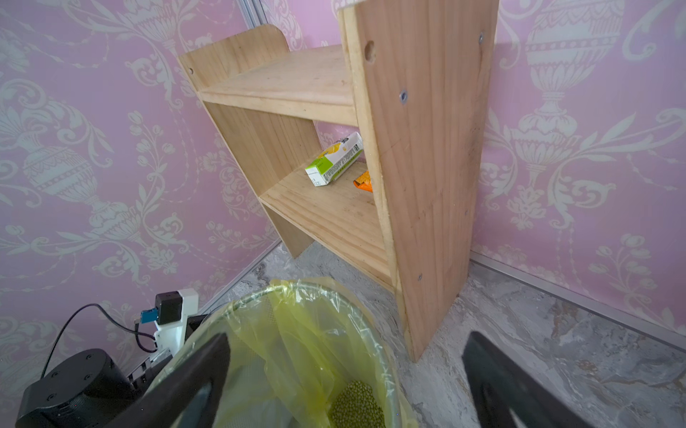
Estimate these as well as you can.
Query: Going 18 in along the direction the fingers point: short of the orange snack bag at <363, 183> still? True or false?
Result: false
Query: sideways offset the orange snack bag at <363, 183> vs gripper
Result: 32 mm to the right
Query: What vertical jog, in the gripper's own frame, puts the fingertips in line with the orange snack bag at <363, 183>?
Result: 64 mm down
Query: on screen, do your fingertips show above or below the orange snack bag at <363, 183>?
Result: below
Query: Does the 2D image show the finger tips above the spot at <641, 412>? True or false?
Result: true
